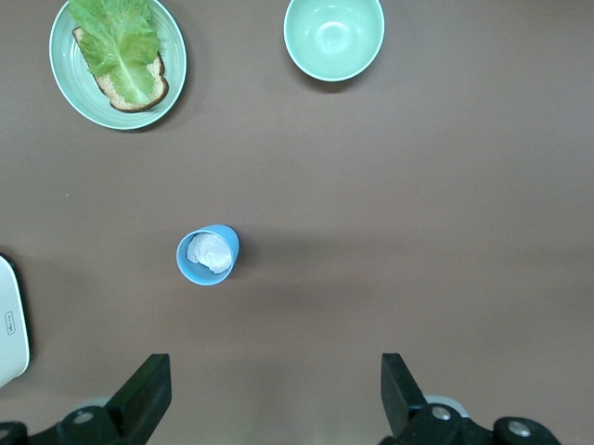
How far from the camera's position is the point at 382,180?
57.0cm

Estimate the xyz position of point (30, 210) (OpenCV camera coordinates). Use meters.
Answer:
(-0.446, -0.026, 0.589)

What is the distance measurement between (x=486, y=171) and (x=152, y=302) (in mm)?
593

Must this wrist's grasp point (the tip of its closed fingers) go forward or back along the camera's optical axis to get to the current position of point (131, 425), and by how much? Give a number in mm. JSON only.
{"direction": "back", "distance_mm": 47}

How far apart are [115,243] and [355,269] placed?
40.2cm

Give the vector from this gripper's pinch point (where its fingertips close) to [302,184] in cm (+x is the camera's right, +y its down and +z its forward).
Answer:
(1.4, -12.8, 41.0)

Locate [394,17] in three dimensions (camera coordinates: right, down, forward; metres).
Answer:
(0.139, -0.308, 0.523)

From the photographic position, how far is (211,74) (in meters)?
0.544

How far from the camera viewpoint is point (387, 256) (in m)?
0.594

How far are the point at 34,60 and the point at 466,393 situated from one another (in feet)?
2.952

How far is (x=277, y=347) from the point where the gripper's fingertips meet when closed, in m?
0.490

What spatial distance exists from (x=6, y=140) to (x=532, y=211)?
849 mm

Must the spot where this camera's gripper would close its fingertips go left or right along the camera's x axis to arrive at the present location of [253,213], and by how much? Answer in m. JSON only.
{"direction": "left", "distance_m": 0.064}

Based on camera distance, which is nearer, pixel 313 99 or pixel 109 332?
pixel 313 99

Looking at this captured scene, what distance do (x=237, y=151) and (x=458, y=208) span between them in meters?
0.366

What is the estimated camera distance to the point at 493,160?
0.561 m

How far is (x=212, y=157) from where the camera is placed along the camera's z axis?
568mm

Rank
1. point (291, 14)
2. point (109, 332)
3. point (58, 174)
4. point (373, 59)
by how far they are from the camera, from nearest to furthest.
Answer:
point (291, 14), point (373, 59), point (58, 174), point (109, 332)

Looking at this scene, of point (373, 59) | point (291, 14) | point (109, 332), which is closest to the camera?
point (291, 14)

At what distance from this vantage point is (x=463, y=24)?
1.718 ft

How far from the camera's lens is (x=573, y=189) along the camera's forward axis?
0.568 meters

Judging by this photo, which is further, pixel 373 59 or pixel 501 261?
pixel 501 261

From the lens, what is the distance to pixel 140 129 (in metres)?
0.561

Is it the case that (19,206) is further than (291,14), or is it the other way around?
(19,206)

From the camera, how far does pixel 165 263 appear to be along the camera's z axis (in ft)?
1.981

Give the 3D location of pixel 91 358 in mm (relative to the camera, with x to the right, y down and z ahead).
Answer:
(-375, 237, 640)

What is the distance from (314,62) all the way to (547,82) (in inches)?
13.90
